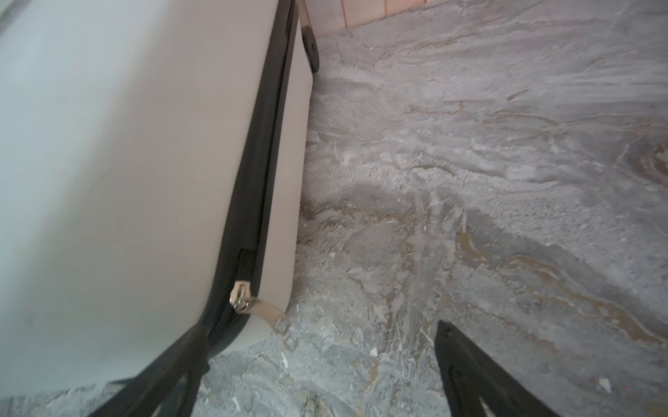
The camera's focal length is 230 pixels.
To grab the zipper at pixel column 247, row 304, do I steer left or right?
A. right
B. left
B. left
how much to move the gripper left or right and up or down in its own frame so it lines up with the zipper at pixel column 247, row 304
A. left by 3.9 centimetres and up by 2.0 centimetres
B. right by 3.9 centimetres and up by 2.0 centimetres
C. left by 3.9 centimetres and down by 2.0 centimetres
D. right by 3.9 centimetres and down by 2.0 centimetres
C. left by 3.9 centimetres and down by 2.0 centimetres
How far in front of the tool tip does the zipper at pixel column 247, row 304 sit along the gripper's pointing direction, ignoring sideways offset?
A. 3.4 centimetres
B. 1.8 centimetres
A. 3.4 centimetres
